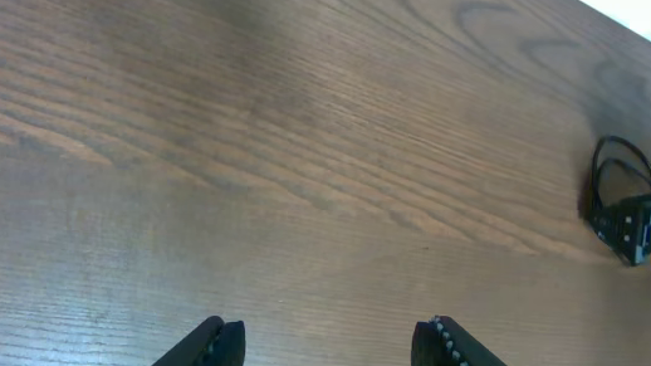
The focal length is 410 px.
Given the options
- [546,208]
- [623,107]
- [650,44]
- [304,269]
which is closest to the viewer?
[304,269]

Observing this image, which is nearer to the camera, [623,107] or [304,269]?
[304,269]

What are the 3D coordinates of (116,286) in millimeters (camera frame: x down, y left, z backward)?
(76, 153, -297)

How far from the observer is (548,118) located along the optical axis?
498 millimetres

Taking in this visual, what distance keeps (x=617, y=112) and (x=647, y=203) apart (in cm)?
19.6

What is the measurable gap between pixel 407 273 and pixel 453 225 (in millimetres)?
74

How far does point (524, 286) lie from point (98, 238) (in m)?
0.426

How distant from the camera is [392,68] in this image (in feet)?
1.363

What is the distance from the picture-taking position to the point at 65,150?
11.64 inches

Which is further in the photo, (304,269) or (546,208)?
(546,208)

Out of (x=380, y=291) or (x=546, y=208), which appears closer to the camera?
(x=380, y=291)

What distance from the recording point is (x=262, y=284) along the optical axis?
1.110 ft

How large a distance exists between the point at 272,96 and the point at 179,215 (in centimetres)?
12.9

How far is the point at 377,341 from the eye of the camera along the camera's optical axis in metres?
0.373

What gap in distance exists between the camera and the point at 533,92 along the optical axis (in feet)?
1.614

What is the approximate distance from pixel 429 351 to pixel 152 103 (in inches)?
11.86

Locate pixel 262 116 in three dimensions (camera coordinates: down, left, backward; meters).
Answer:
(-0.057, 0.055, -0.356)

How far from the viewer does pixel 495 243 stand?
0.442m

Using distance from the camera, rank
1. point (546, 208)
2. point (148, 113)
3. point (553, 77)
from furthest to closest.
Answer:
point (553, 77) → point (546, 208) → point (148, 113)

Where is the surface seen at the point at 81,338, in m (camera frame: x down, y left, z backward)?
(0.110, 0.173, -0.285)

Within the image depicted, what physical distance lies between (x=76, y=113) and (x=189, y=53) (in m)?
0.098

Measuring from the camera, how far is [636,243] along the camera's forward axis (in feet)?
1.387

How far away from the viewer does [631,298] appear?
20.54 inches
